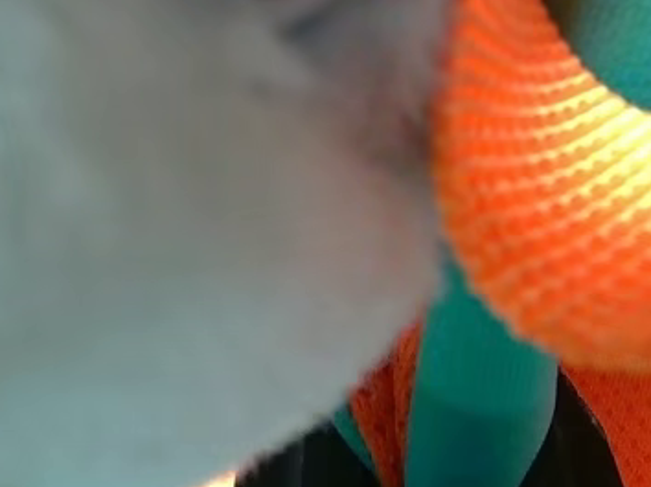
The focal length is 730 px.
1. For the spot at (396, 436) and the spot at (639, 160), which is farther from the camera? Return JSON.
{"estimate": "spot at (396, 436)"}
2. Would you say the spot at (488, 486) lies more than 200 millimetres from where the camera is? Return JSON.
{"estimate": false}
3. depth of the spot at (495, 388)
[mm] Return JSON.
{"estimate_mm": 72}
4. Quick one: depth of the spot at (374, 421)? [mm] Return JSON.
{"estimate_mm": 83}
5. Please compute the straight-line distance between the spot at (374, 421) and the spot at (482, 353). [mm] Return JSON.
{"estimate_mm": 19}
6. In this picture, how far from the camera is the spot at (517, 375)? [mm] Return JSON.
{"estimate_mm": 72}
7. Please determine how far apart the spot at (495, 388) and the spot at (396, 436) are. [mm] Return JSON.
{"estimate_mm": 15}
